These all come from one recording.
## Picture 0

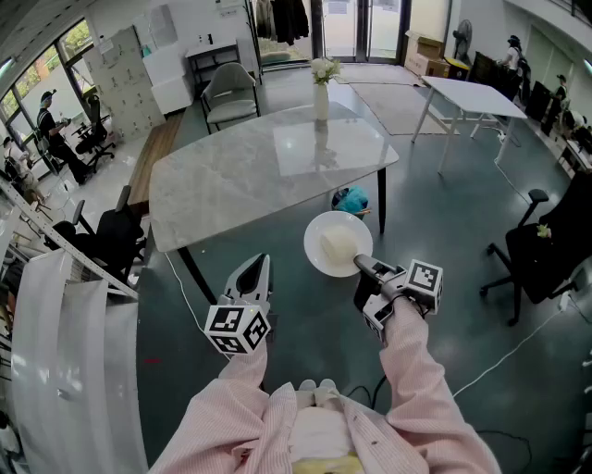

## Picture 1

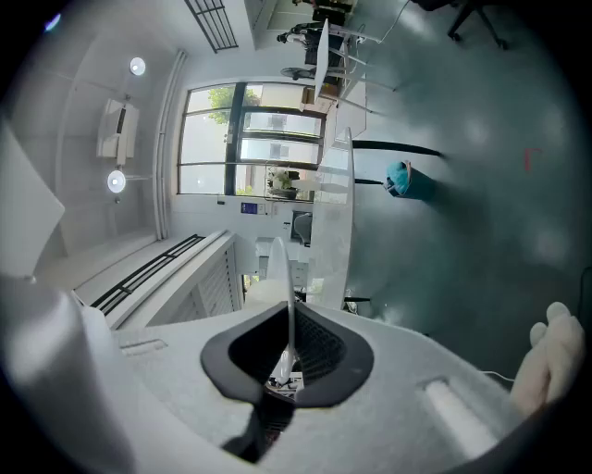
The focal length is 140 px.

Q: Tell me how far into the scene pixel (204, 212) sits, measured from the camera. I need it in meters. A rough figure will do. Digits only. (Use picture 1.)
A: 3.8
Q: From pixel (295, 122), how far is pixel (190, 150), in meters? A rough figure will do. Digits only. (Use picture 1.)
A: 3.3
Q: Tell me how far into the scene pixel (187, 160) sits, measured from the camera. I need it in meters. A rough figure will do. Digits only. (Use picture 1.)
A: 3.5
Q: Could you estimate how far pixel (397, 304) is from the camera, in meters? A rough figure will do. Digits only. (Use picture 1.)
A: 1.0
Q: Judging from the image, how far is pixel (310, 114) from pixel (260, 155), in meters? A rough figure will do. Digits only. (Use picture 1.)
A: 1.9
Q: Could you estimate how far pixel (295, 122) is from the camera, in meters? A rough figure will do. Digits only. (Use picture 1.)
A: 3.4
